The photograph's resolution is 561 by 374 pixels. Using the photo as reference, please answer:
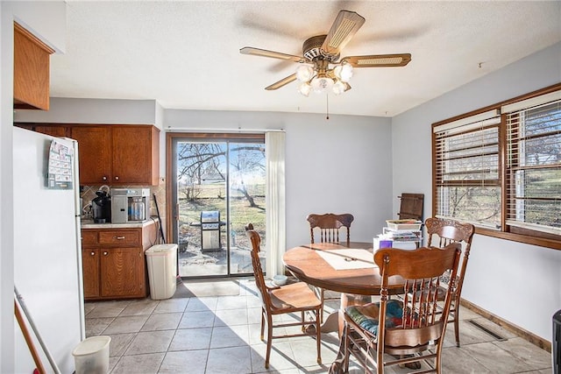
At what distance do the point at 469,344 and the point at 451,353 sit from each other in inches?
9.5

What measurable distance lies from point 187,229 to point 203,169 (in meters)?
0.93

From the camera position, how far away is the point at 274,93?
10.7ft

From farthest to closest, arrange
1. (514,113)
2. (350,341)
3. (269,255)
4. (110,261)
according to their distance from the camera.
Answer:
(269,255) > (110,261) > (514,113) > (350,341)

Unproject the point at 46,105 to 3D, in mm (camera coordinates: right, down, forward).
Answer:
(-1370, -476, 1559)

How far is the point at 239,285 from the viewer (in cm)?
374

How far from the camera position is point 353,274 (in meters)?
1.85

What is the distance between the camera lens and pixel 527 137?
2.35 metres

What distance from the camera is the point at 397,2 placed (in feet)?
5.30

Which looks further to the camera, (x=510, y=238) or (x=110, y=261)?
(x=110, y=261)

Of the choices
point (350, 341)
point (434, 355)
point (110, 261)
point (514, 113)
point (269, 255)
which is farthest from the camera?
point (269, 255)

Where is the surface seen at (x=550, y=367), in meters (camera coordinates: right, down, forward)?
(2.01, 1.35, 1.99)

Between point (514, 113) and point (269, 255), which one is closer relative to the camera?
point (514, 113)

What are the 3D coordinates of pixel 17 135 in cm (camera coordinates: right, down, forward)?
(-144, -28, 146)

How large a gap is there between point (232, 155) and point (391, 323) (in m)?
3.06

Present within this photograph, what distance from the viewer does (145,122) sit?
11.3 feet

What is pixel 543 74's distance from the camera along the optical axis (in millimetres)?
2213

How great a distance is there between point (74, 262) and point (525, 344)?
12.1 feet

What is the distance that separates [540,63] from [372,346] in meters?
2.65

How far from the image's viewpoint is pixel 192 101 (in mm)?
3533

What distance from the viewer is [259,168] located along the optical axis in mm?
4109

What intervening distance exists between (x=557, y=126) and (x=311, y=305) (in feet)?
7.90

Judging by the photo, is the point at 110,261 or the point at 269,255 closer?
the point at 110,261
